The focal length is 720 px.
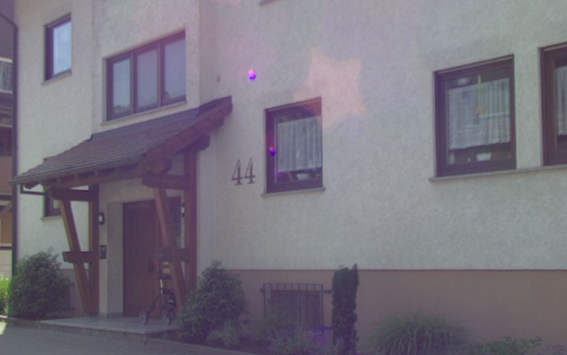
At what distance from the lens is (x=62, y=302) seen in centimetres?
1330

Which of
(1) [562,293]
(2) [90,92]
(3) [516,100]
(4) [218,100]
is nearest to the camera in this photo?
(1) [562,293]

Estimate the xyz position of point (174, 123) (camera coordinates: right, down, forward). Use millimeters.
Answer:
(-1766, -831, 11670)

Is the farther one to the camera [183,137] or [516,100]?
[183,137]

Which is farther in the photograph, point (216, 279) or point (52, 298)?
point (52, 298)

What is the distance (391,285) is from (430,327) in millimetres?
1131

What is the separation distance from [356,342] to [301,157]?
9.64 ft

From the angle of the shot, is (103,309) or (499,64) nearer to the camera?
(499,64)

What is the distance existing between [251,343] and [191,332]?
876mm

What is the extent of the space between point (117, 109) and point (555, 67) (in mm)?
8233

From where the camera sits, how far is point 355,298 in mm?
8494

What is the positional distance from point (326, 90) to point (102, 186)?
3.97 metres

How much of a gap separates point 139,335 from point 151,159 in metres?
2.55

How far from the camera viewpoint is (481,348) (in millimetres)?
7932

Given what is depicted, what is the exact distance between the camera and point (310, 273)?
387 inches

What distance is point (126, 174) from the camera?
10600mm

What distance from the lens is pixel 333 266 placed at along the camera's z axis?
9539mm

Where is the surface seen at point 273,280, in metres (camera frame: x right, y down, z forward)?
(-0.15, 1.45, 10.33)

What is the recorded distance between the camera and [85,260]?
1284 cm

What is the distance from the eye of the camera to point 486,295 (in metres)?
8.01

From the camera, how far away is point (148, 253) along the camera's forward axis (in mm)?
12612

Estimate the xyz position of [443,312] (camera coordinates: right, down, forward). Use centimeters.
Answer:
(188, 154, 833)

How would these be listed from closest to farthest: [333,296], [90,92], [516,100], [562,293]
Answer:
[562,293] < [516,100] < [333,296] < [90,92]
